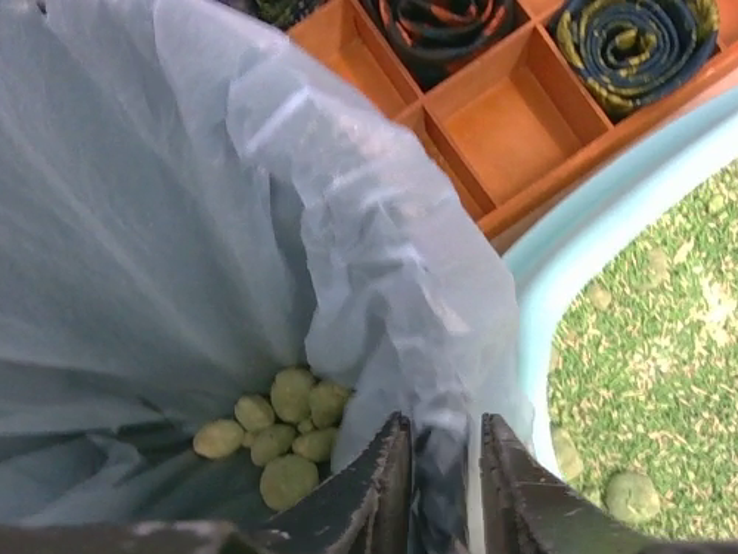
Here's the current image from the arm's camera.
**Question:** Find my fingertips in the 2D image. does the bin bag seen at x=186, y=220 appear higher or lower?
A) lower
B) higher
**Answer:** B) higher

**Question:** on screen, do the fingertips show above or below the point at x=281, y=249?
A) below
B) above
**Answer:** A) below

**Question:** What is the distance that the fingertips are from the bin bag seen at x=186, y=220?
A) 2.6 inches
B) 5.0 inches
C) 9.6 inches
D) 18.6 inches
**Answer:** B) 5.0 inches

